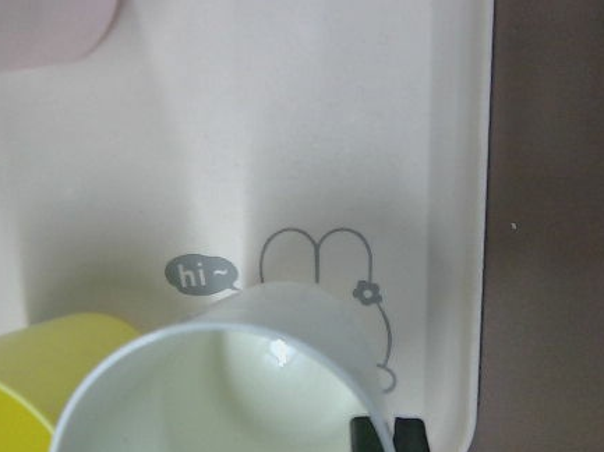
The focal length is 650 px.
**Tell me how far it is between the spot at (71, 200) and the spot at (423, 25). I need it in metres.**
About 0.145 m.

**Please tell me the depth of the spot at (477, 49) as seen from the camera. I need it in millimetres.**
About 214 mm.

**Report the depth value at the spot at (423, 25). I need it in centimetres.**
About 21.7 cm.

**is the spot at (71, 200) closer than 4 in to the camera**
No.

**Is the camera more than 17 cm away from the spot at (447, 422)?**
Yes.

